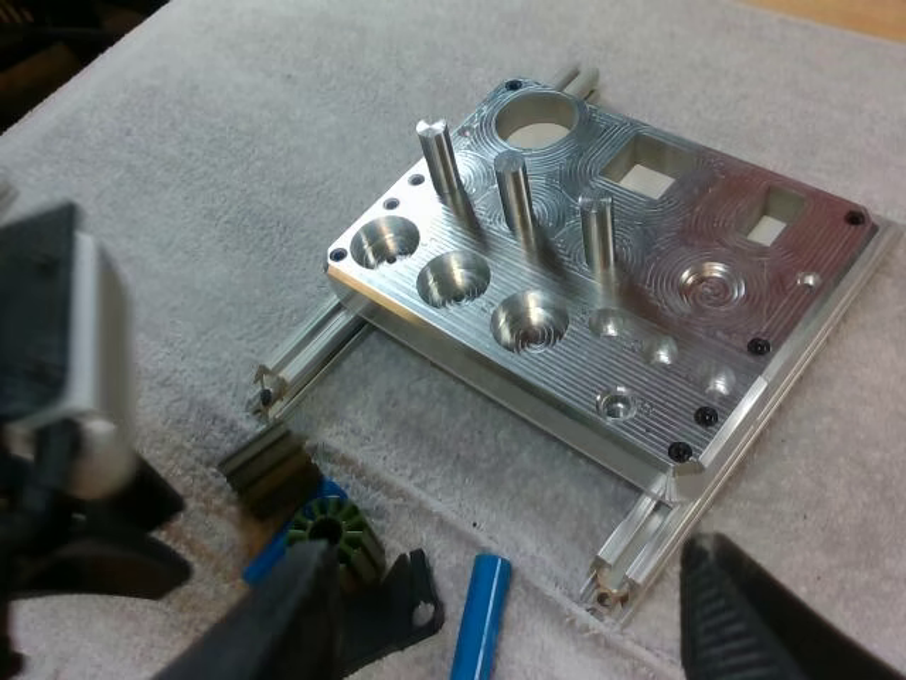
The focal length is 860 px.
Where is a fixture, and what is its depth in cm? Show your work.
Position in the image: (593, 284)
Endpoints: (375, 201), (762, 430)
Size in the image = √((762 − 375)² + (430 − 201)²) = 450 px
Real size ≈ 24.5 cm
Depth = focal length × real size ÷ size in the image = 860 × 24.5 ÷ 450 = 46.8 cm
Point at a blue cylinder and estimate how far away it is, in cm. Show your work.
Position in the image: (482, 624)
Endpoints: (461, 615), (501, 622)
Size in the image = √((501 − 461)² + (622 − 615)²) = 41 px
Real size ≈ 1.9 cm
Depth = focal length × real size ÷ size in the image = 860 × 1.9 ÷ 41 = 39.9 cm
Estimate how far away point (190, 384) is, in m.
0.518
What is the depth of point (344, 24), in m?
0.697
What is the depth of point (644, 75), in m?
0.607
